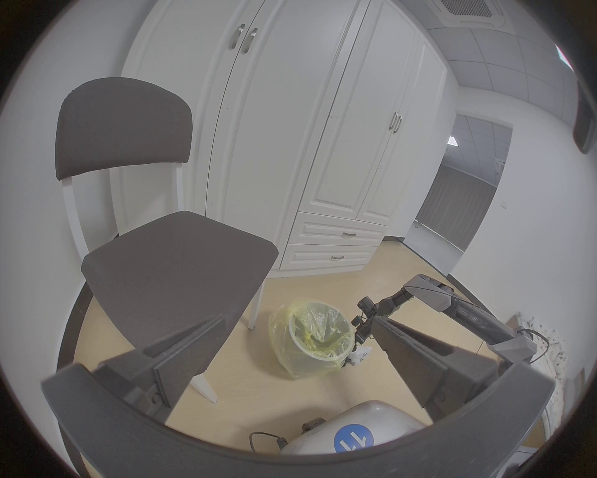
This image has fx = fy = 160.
The spot at (417, 179) vs the spot at (282, 273): is the first one nearer the camera? no
I'd like the distance from the camera to the spot at (173, 250). Use millimetres. No need to be exact. 304 millimetres
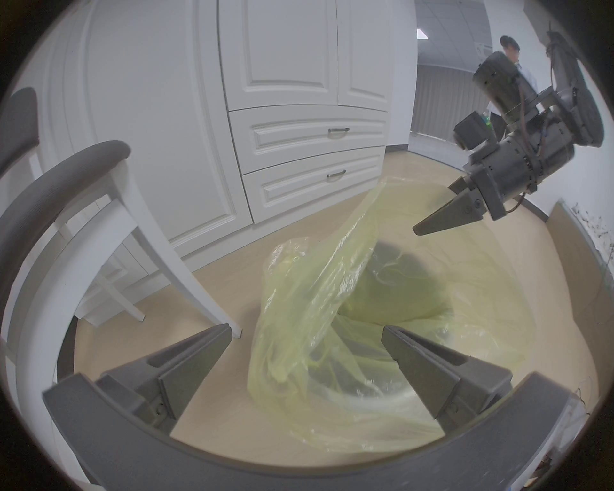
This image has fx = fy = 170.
The spot at (428, 177) vs the spot at (310, 117): is the first one nearer the camera? no
I'd like the distance from the camera to the spot at (170, 153). Use millimetres. No need to be exact. 299 millimetres
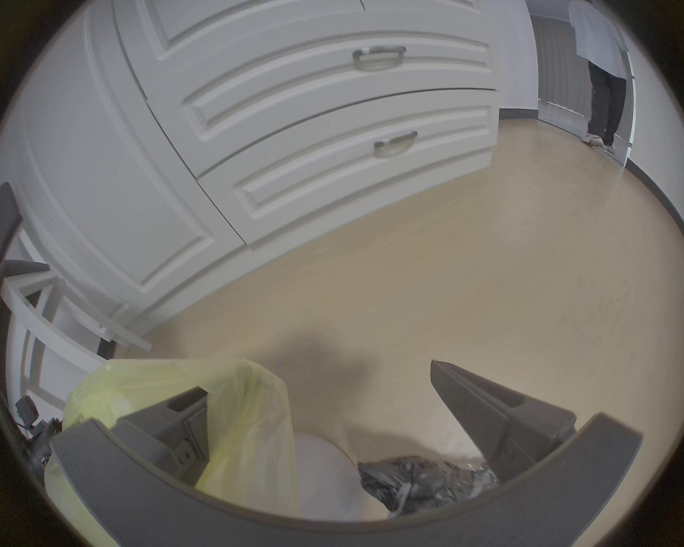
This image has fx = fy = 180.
The spot at (442, 411) vs the spot at (357, 332): is the first one nearer the camera? yes
I'd like the distance from the camera to the spot at (216, 253). Use millimetres. No need to be exact. 383 millimetres
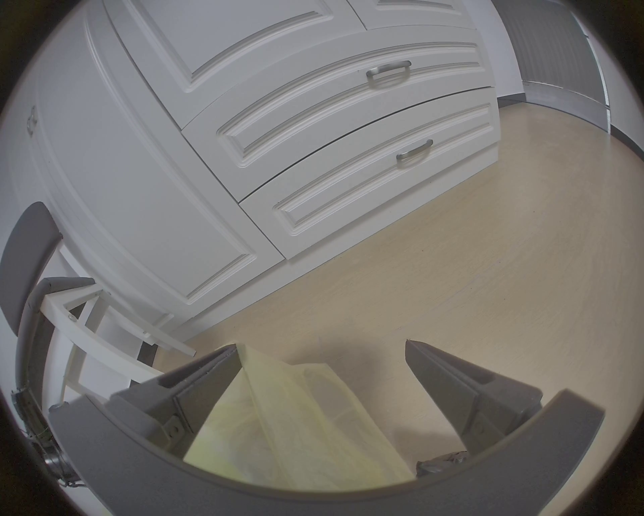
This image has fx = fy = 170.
The spot at (375, 226) vs the spot at (383, 390): is the first one nearer the camera? no
I'd like the distance from the camera to the spot at (357, 142). Use millimetres. No need to be exact. 306 millimetres
